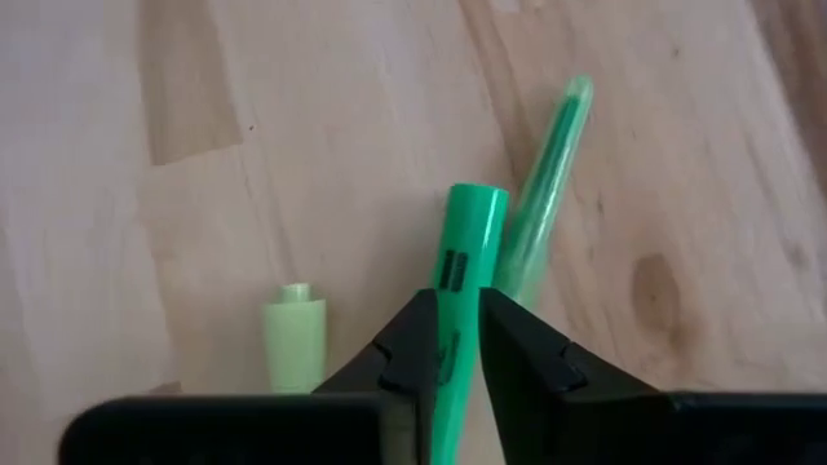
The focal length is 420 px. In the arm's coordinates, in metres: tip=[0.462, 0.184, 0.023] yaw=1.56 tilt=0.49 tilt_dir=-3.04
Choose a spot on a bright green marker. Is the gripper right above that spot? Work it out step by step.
Bright green marker: at (455, 260)
Spot straight below the gripper: (461, 302)
Offset right in the image ≈ -0.002 m
Offset up in the image ≈ 0.012 m
Image right, in the arm's axes = (cos(yaw), sin(yaw)) = (cos(1.56), sin(1.56)) = (0.011, 1.000)
Image up, in the arm's axes = (-sin(yaw), cos(yaw)) = (-1.000, 0.011)
Move = offset right × image right + offset up × image up = -0.002 × (0.011, 1.000) + 0.012 × (-1.000, 0.011) = (-0.012, -0.002) m
Goal = tip + move = (0.462, 0.184) + (-0.012, -0.002) = (0.450, 0.182) m
Length of the move = √((-0.012)² + (-0.002)²) = 0.012 m
Lined up (within 0.02 m)? 0.012 < 0.02, so yes
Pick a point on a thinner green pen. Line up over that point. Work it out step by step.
Thinner green pen: at (545, 169)
Spot straight below the gripper: (461, 302)
Offset right in the image ≈ 0.027 m
Offset up in the image ≈ 0.040 m
Image right, in the arm's axes = (cos(yaw), sin(yaw)) = (cos(1.56), sin(1.56)) = (0.011, 1.000)
Image up, in the arm's axes = (-sin(yaw), cos(yaw)) = (-1.000, 0.011)
Move = offset right × image right + offset up × image up = 0.027 × (0.011, 1.000) + 0.040 × (-1.000, 0.011) = (-0.040, 0.027) m
Goal = tip + move = (0.462, 0.184) + (-0.040, 0.027) = (0.422, 0.211) m
Length of the move = √((-0.040)² + 0.027²) = 0.048 m
Lined up already (within 0.02 m)? 0.048 ≥ 0.02, so no
